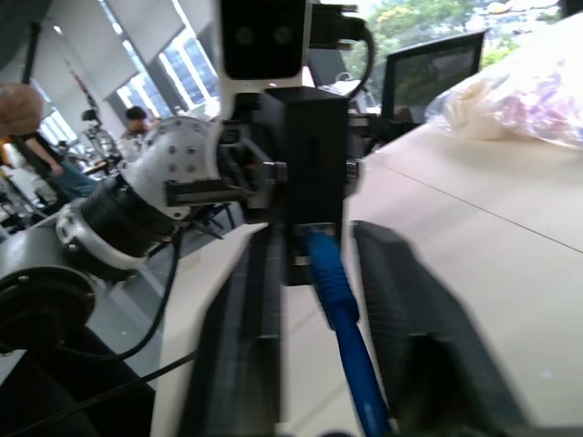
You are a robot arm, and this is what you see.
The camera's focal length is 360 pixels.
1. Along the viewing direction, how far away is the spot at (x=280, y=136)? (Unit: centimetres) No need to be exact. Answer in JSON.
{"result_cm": 11}
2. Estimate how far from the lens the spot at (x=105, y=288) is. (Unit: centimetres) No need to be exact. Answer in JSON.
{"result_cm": 25}
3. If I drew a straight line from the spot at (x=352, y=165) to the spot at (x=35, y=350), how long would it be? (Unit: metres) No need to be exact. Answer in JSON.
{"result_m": 0.24}
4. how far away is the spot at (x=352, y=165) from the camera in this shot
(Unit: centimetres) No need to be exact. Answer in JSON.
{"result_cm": 11}
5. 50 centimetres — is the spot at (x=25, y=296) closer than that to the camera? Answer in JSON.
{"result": true}
